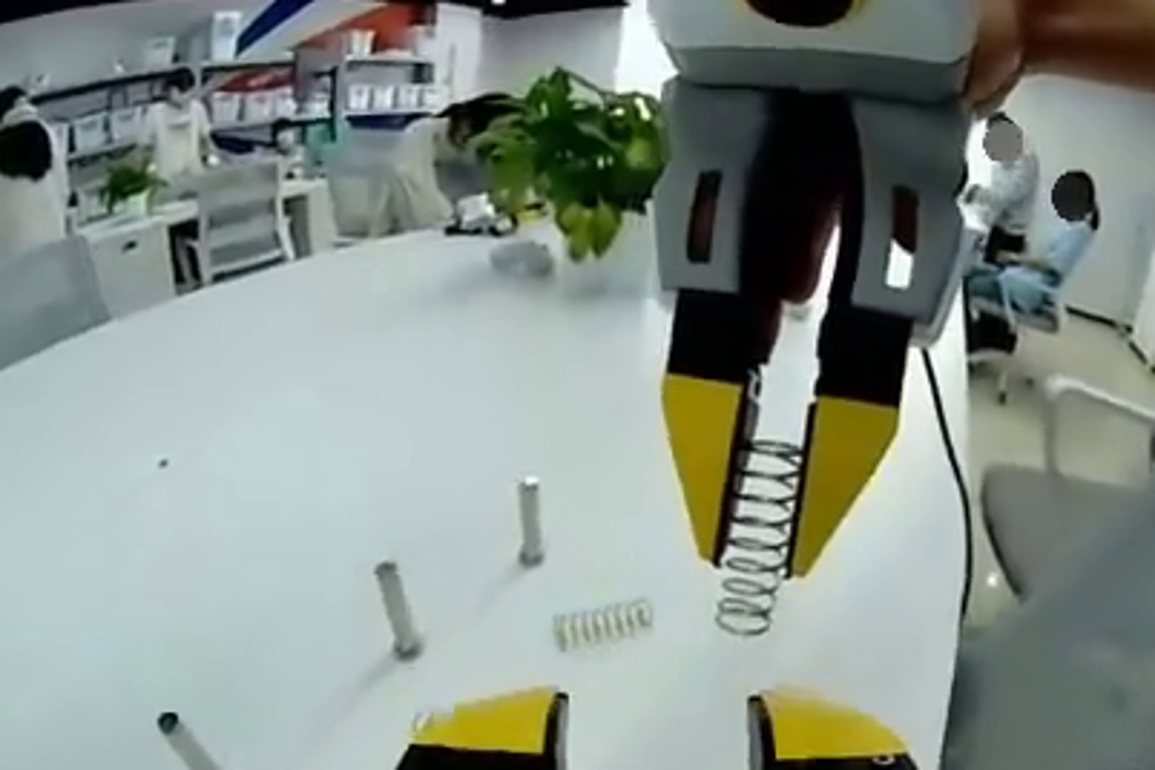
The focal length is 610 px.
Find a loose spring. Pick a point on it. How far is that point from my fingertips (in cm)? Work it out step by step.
Where the fingertips would meet: at (685, 702), depth ≈ 11.6 cm
Loose spring: at (607, 624), depth ≈ 31.3 cm
Forward = object depth − fingertip depth = 31.3 − 11.6 = 19.7 cm
Right of the fingertips ≈ -3.6 cm
Down from the fingertips ≈ 5.2 cm
Total distance = √(forward² + right² + down²) = √(19.7² + (-3.6)² + 5.2²) = 20.7 cm
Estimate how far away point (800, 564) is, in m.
0.145
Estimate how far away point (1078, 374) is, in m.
3.276
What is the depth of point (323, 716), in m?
0.231
